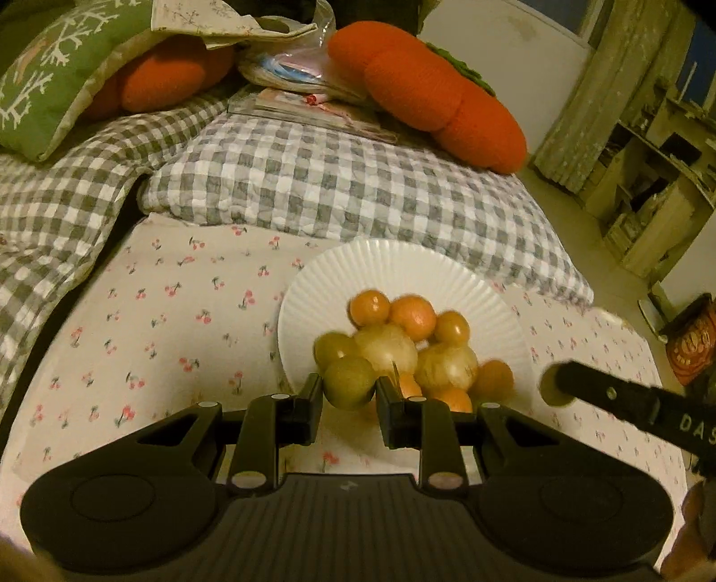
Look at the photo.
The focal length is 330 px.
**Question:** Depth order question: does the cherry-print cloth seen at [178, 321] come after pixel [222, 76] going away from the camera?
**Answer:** nope

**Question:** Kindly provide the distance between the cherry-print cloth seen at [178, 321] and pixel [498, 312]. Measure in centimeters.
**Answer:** 28.5cm

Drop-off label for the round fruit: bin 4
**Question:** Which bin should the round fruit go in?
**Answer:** The round fruit should go in bin 4.

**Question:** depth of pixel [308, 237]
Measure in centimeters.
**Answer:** 34.6cm

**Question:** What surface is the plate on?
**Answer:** The plate is on a pale cloth with a small red print.

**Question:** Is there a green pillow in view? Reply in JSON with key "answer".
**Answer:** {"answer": "yes"}

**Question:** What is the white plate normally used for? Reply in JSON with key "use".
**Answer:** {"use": "holding or serving food"}

